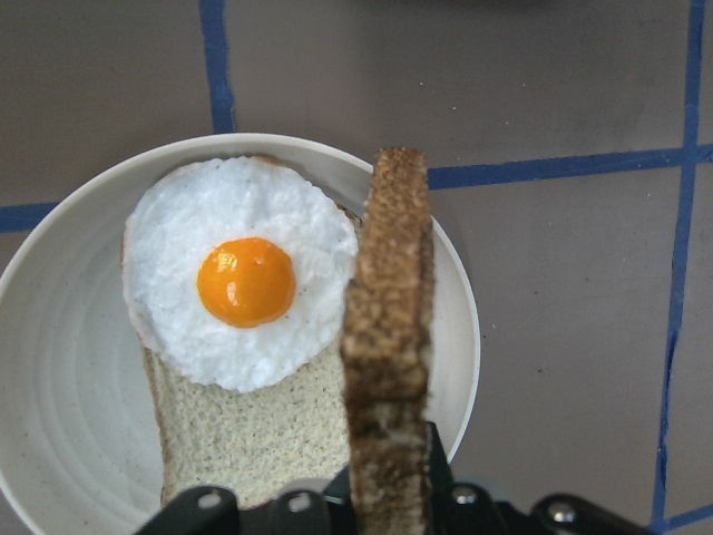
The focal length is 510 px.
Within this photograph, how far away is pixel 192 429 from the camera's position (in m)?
0.211

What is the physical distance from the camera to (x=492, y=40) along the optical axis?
9.35 inches

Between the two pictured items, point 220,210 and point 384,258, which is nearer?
point 384,258

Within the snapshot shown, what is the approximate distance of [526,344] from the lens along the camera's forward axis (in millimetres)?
276

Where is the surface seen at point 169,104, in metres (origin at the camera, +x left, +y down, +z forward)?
(0.077, -0.063, 0.204)

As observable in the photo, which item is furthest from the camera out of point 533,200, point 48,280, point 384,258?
point 533,200

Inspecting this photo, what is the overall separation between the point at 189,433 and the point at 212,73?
14.7cm

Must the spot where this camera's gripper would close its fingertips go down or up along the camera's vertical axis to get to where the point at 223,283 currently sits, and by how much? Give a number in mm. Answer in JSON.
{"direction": "up", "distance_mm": 53}

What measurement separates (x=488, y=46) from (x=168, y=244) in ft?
0.546

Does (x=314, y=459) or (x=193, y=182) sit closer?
(x=193, y=182)

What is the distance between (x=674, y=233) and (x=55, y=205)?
0.310 m

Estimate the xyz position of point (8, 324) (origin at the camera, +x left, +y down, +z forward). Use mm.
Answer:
(126, 22, 182)

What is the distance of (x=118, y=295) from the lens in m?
0.204

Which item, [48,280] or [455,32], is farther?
[455,32]

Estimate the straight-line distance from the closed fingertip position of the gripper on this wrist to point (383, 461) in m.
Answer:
0.071

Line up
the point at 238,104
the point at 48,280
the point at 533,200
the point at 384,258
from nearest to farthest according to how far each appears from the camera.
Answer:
the point at 384,258
the point at 48,280
the point at 238,104
the point at 533,200

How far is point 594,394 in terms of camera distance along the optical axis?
0.972 ft

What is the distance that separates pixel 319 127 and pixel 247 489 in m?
0.160

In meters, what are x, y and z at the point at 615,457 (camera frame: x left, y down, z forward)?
(-0.153, 0.117, 0.311)

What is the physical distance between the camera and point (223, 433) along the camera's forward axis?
0.215 metres

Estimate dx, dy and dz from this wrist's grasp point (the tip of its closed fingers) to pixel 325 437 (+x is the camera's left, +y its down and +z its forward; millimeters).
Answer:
(27, 17, 70)

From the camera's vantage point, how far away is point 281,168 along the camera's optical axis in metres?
0.200

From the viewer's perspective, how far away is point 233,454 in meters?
0.219

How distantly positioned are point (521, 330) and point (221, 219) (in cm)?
16.8

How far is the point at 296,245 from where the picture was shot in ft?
0.664

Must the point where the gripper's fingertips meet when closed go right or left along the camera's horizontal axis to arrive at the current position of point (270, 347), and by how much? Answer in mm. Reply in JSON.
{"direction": "left", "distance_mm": 48}

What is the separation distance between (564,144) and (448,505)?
0.664 ft
